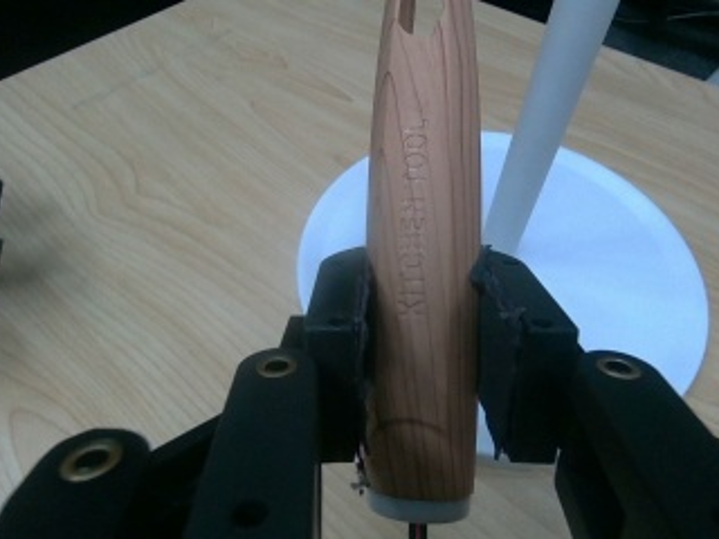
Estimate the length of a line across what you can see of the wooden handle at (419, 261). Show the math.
Real size ≈ 2.0 cm
Endpoints: (369, 261), (475, 261)
Size in pixels = 475 − 369 = 106 px
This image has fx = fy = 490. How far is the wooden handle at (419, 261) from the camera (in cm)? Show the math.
Distance = focal length × real size / size in pixels = 490 × 2.0 / 106 = 9.2 cm
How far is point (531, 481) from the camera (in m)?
0.20
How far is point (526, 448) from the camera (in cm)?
7.9
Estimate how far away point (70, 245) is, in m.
0.28
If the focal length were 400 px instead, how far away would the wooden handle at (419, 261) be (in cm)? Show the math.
Distance = focal length × real size / size in pixels = 400 × 2.0 / 106 = 7.5 cm
